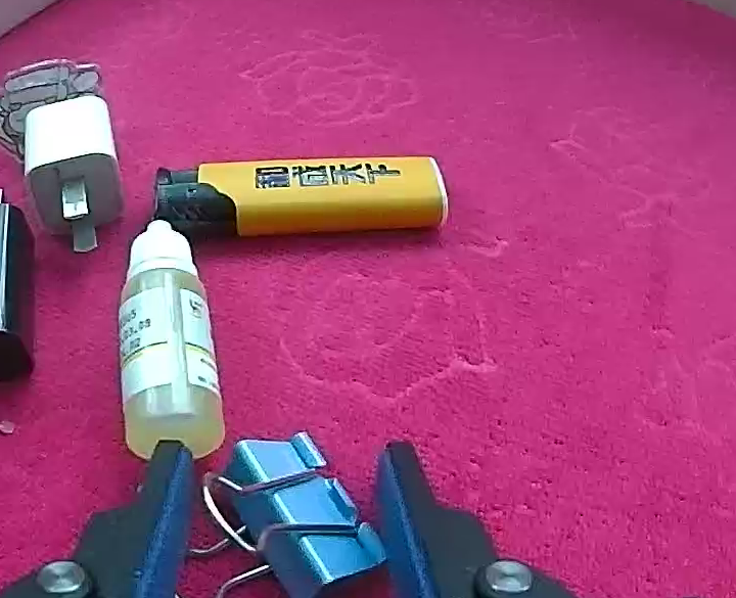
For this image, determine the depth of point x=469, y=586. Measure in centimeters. 8.0
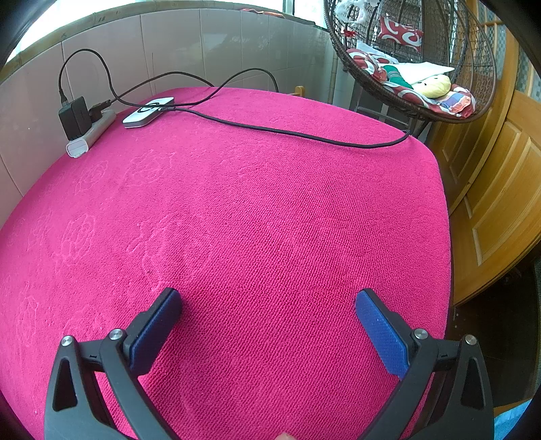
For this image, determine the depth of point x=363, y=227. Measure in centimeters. 14.1
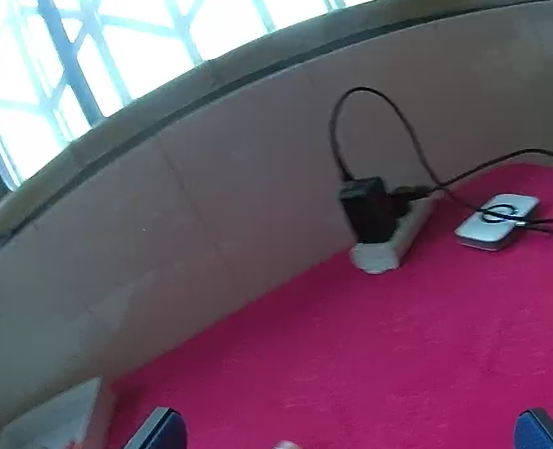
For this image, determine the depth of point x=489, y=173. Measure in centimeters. 51.3
